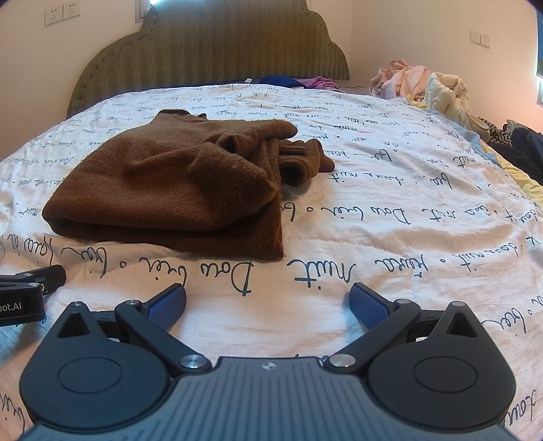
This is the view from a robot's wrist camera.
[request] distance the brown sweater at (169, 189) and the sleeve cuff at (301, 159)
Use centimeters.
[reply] 11 cm.
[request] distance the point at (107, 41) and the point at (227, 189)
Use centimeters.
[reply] 120 cm.
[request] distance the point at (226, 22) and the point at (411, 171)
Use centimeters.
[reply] 132 cm.
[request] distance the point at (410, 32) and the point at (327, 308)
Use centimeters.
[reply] 228 cm.
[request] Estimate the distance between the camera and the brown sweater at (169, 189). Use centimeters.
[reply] 18 cm.
